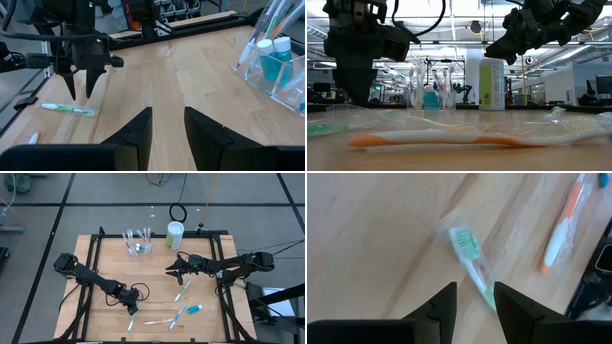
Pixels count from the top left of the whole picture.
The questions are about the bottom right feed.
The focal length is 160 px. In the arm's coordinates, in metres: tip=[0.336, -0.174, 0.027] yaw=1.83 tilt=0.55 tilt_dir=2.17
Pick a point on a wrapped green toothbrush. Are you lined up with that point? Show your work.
Wrapped green toothbrush: pixel (469, 258)
Going straight down, the gripper lands at: (453, 276)
Error right in the picture ≈ 0.016 m
Error up in the picture ≈ 0.014 m
Picture right, in the arm's axes = (cos(yaw), sin(yaw)) = (cos(1.83), sin(1.83)) = (-0.256, 0.967)
Picture up, in the arm's axes = (-sin(yaw), cos(yaw)) = (-0.967, -0.256)
Move = error right × picture right + error up × picture up = 0.016 × (-0.256, 0.967) + 0.014 × (-0.967, -0.256) = (-0.018, 0.012) m
Goal = tip + move = (0.336, -0.174) + (-0.018, 0.012) = (0.318, -0.162) m
Length of the move = √((-0.018)² + 0.012²) = 0.022 m
Lined up (within 0.02 m)? 0.022 ≥ 0.02, so no
